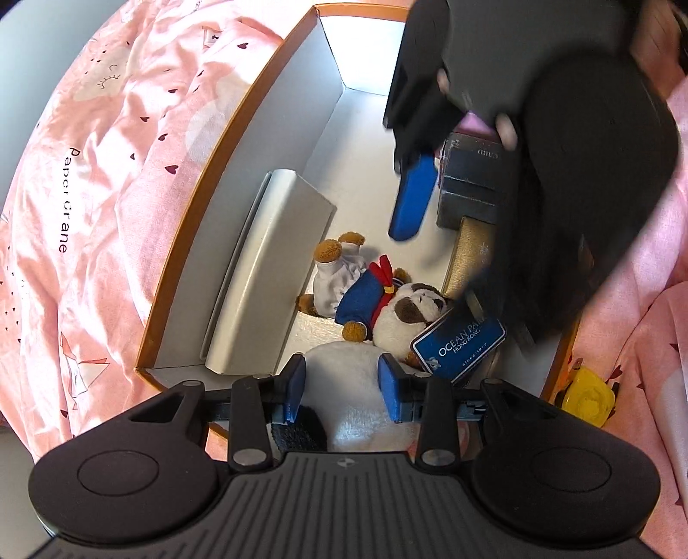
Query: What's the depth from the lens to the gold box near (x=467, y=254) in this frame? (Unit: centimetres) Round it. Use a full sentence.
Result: Measured from the camera, the gold box near (x=467, y=254) is 20 centimetres away.
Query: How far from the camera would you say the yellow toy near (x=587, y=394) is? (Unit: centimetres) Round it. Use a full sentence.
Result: The z-distance from the camera to the yellow toy near (x=587, y=394) is 20 centimetres.
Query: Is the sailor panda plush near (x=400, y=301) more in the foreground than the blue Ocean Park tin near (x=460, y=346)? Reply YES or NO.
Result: NO
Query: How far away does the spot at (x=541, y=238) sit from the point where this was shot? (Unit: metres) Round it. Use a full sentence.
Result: The spot at (x=541, y=238) lies at roughly 0.08 metres from the camera.
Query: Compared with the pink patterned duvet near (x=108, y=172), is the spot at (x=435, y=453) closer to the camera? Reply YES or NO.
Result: YES
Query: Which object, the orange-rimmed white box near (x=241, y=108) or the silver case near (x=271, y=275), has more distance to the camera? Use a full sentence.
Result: Of the orange-rimmed white box near (x=241, y=108) and the silver case near (x=271, y=275), the more distant from the viewpoint is the silver case.
